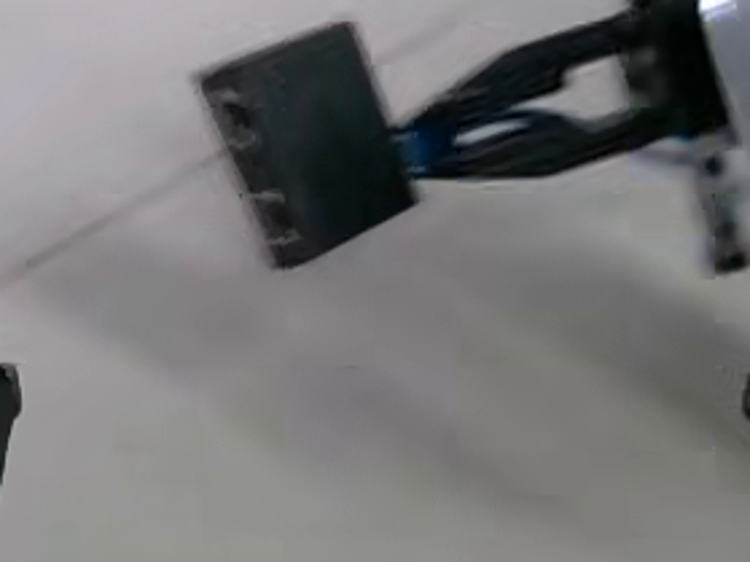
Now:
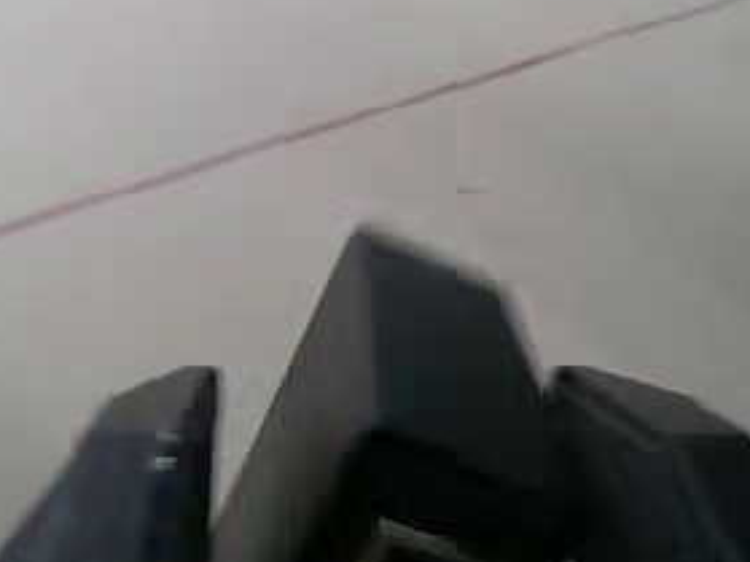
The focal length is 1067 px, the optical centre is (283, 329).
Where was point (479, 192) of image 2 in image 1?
hidden
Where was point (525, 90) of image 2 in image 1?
hidden
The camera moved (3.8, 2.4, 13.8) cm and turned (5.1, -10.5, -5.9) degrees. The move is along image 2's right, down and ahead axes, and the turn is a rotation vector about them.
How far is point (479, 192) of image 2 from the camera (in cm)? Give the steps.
In image 1: hidden, so can't triangulate
Estimated depth ≈ 24.1 cm
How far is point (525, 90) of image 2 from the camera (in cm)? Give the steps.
In image 1: hidden, so can't triangulate
Estimated depth ≈ 28.7 cm
